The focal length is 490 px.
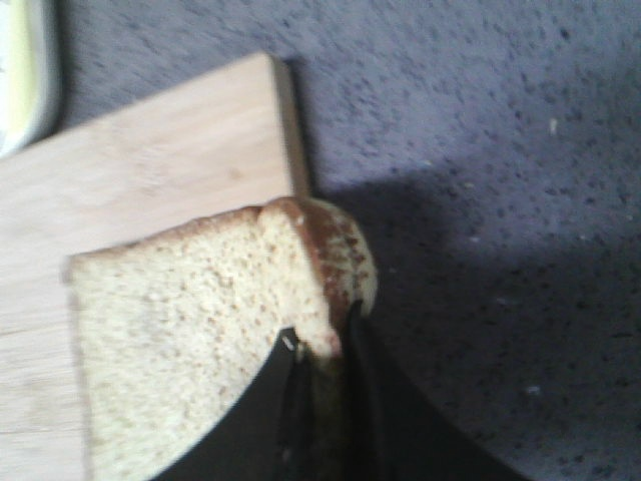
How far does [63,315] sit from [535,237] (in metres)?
0.192

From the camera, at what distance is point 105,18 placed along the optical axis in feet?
0.804

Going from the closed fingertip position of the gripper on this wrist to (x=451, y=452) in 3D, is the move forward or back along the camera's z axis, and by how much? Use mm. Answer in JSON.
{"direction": "back", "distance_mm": 50}

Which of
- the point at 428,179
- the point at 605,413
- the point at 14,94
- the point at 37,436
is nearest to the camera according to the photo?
the point at 605,413

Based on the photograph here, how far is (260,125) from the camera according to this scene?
0.182 metres

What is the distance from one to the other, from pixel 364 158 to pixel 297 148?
25mm

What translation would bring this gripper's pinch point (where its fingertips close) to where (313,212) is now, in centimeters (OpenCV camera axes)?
(-0.4, -3.6, 0.4)

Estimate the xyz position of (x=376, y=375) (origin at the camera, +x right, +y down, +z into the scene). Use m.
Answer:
(0.011, 0.026, 0.089)

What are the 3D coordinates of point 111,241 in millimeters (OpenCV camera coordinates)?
(-87, 5, 209)

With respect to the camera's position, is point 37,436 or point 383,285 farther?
point 37,436

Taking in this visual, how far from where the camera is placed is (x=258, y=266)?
128mm

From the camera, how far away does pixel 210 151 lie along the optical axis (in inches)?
7.52

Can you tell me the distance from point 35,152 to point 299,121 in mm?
130

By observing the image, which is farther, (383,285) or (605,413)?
(383,285)

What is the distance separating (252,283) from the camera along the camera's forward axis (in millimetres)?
130

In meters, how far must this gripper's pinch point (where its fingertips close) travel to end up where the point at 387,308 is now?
0.062

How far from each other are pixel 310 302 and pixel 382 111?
97 mm

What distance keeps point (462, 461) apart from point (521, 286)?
4.12 inches

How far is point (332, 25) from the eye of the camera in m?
0.193

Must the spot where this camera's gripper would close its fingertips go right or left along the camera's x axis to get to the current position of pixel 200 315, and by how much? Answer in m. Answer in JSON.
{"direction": "left", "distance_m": 0.037}

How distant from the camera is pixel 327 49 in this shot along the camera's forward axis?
0.633 feet

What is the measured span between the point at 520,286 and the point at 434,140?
0.057m

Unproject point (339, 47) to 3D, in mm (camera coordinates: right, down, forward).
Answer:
(8, -70, 191)

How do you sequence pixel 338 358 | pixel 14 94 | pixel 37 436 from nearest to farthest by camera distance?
pixel 338 358 → pixel 37 436 → pixel 14 94

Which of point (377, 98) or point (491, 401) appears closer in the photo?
point (491, 401)

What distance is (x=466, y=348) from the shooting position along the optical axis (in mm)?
162

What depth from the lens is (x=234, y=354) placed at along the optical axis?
137 mm
